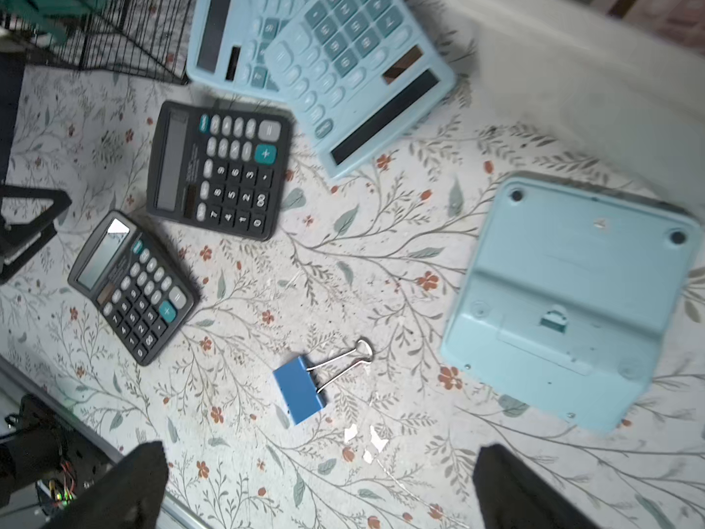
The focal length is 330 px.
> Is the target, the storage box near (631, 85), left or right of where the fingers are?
Going by the photo, right.
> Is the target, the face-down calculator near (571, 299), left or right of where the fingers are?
Going by the photo, right.
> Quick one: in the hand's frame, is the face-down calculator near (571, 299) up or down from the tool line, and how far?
It's 1.1 inches down.
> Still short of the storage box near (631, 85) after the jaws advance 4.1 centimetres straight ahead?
yes
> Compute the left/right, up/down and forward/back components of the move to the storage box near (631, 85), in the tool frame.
The gripper should go 4.5 inches right, 3.6 inches up and 3.0 inches forward.
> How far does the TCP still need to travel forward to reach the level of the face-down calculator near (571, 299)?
It's 5.2 inches.
